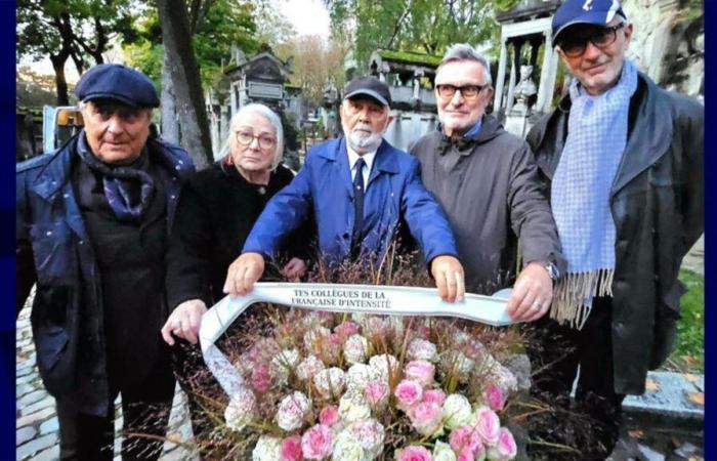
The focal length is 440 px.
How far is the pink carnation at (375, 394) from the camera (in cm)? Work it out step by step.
Opposite edges: (376, 380), (376, 407)
Physical size ≈ 6.6 cm
Size in pixels = 407 − 380 = 27 px
Depth = focal length × physical size ÷ size in pixels = 440 × 6.6 ÷ 27 = 107.6 cm
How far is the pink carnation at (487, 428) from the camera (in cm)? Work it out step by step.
Opposite edges: (477, 409), (496, 442)
Physical size ≈ 9.1 cm
Size in pixels = √((496 − 477)² + (442 − 409)²) = 38 px
Depth = focal length × physical size ÷ size in pixels = 440 × 9.1 ÷ 38 = 105.4 cm
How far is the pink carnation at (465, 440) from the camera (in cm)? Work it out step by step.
Opposite edges: (448, 441), (481, 441)
Physical size ≈ 7.8 cm
Size in pixels = 481 − 448 = 33 px
Depth = focal length × physical size ÷ size in pixels = 440 × 7.8 ÷ 33 = 104.0 cm
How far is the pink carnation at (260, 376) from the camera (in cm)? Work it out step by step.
Opposite edges: (261, 363), (261, 393)
Physical size ≈ 7.6 cm
Size in pixels = 393 − 363 = 30 px
Depth = focal length × physical size ÷ size in pixels = 440 × 7.6 ÷ 30 = 111.5 cm
